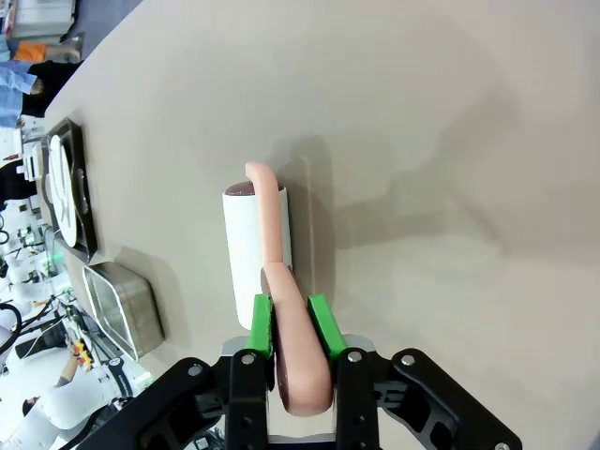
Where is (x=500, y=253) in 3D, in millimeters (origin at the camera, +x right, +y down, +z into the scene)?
(107, 12, 162)

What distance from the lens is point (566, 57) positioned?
0.366 feet

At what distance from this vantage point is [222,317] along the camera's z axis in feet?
1.125

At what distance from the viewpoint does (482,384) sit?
0.599ft

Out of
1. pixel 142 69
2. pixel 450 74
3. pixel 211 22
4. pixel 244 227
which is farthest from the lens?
pixel 142 69

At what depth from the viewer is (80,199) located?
0.548m

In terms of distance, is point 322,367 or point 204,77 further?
point 204,77

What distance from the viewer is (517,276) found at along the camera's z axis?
157mm

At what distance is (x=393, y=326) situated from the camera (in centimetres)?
21.6

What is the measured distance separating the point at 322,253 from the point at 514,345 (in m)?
0.142

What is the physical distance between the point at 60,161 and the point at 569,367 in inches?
32.94

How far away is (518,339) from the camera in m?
0.162

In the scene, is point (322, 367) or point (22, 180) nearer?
point (322, 367)

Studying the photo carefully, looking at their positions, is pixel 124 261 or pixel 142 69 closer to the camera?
pixel 142 69

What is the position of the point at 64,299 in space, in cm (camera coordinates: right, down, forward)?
(-137.3, 39.9, 160.0)

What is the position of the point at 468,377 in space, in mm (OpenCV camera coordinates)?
(108, 95, 188)

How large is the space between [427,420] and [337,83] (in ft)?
0.606

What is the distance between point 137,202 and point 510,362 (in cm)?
43.2

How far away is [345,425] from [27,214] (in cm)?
449.6

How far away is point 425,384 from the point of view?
0.091 metres

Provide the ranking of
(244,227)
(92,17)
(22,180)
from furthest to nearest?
(92,17) → (22,180) → (244,227)

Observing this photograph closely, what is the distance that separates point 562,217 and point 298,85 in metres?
0.179

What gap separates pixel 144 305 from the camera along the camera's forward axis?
0.425 metres
